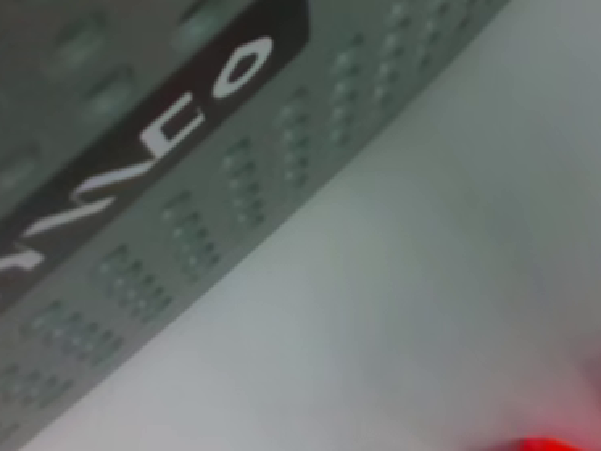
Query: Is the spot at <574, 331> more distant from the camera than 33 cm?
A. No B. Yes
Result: A
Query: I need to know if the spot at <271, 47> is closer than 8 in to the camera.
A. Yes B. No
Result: A
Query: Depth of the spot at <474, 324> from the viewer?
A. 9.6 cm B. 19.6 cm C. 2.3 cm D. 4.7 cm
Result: B
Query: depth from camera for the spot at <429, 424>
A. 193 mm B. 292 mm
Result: A
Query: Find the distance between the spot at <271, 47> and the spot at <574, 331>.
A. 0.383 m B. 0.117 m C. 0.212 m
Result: B
